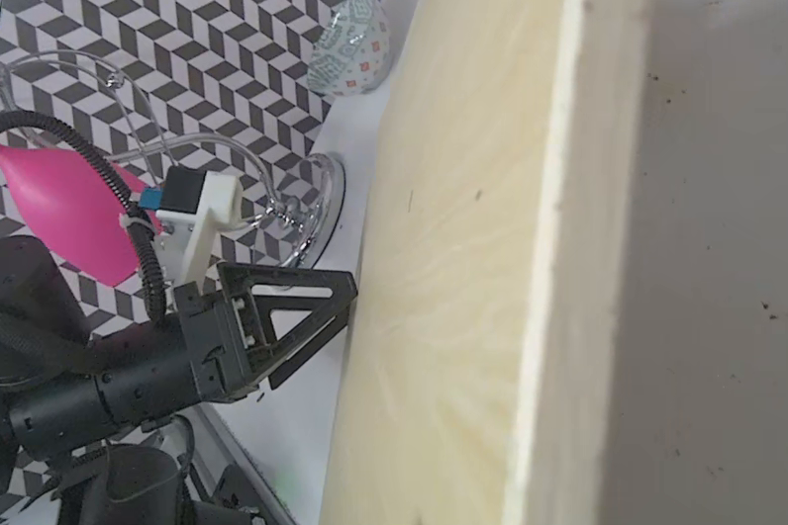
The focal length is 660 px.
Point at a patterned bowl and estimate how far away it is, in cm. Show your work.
Location: (350, 54)
Edges: (328, 95), (381, 7)
Size in the image = sqrt((381 - 328)^2 + (95 - 7)^2) = 103 px
Actual size ≈ 10.5 cm
Depth = focal length * actual size / size in the image = 660 * 10.5 / 103 = 67.3 cm
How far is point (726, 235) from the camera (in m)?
0.32
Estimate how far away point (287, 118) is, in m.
0.83
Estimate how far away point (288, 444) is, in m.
0.52
